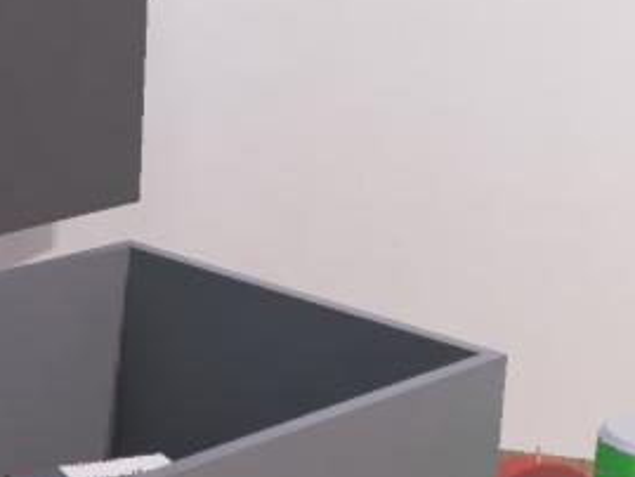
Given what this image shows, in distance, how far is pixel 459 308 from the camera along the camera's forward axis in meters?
1.639

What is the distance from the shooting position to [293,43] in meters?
1.610

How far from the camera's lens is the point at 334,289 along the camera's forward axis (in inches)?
64.99

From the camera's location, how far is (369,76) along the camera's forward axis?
1.607 metres
